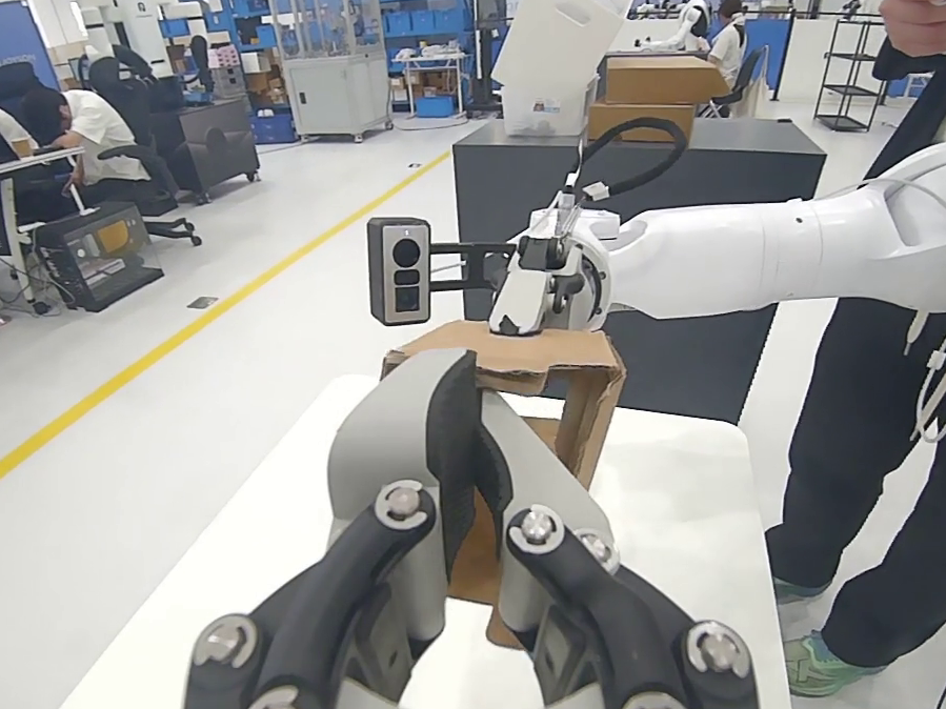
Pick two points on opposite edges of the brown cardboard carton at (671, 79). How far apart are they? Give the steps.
Actual span: about 22.3 cm
Endpoints: (606, 79), (724, 79)
Span in the image = 724 - 606 = 118 px
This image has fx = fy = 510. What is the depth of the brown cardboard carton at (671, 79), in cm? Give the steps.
Depth = focal length * actual span / span in the image = 510 * 22.3 / 118 = 96.4 cm
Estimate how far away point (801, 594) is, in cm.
112.3
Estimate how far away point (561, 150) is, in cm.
102.9
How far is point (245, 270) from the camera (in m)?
2.807
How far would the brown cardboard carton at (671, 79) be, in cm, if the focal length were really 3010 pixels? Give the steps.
Depth = focal length * actual span / span in the image = 3010 * 22.3 / 118 = 568.8 cm
